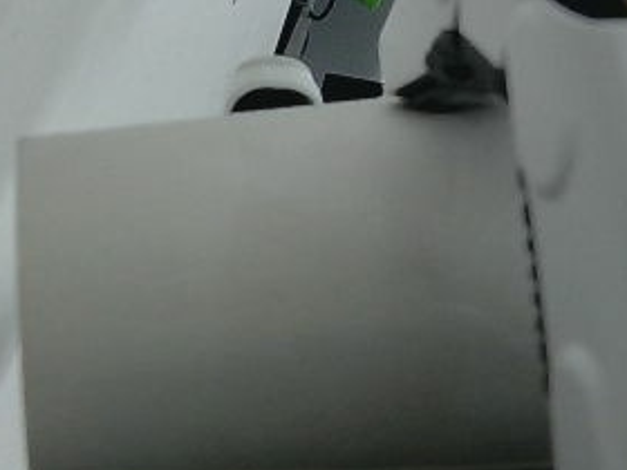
In camera coordinates, the spot at <599, 287> has a depth of 7.7 cm.
Checking the spot at <182, 14> against the spot at <251, 133>, the one with less depth is the spot at <251, 133>.
The camera is separated from the spot at <516, 276> by 10.8 cm.
The z-distance from the camera to the spot at <95, 137> is 12.2 cm.
By my estimate, the spot at <144, 430> is 10.7 cm from the camera.
